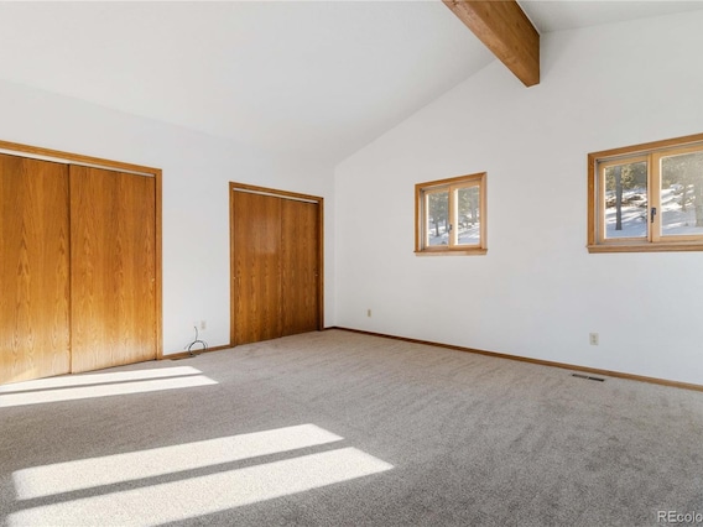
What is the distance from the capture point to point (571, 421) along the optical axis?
2482 mm

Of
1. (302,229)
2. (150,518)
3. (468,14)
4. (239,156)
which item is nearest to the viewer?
(150,518)

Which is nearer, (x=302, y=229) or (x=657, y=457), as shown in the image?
(x=657, y=457)

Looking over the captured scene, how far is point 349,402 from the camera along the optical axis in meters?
2.80

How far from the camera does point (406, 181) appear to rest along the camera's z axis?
5042 mm

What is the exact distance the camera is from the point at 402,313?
5091 mm

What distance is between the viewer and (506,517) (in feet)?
5.06

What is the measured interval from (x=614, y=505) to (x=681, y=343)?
226 centimetres

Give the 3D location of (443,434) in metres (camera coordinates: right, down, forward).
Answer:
(0.55, 1.03, 2.28)

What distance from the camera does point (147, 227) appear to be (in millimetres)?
3938

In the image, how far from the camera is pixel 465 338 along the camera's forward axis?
4.46 m

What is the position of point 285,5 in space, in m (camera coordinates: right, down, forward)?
(-0.52, -1.99, 2.90)

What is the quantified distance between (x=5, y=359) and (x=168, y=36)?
3004 mm

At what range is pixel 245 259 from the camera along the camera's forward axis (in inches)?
191

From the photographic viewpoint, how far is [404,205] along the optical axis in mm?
5068

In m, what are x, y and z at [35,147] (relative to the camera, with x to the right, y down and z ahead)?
(-2.74, -1.00, 3.19)

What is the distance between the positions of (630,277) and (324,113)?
3556 mm

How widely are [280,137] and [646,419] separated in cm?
449

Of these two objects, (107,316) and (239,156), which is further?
(239,156)

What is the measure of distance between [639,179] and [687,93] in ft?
2.38

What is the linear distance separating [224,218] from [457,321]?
307cm

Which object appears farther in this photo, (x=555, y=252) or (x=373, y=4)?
(x=555, y=252)

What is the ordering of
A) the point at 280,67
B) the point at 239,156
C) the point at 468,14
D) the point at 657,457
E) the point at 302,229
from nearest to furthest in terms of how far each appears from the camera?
the point at 657,457 → the point at 468,14 → the point at 280,67 → the point at 239,156 → the point at 302,229
